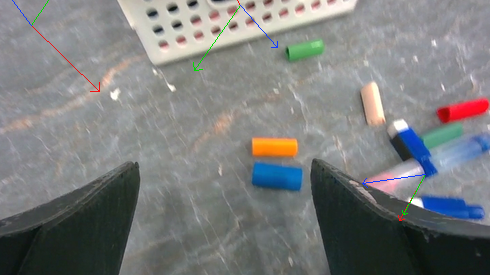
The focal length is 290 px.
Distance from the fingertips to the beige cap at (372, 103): 12.8cm.
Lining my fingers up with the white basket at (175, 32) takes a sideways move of 3.9cm left.
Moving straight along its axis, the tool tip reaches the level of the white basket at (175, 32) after 12.2cm.
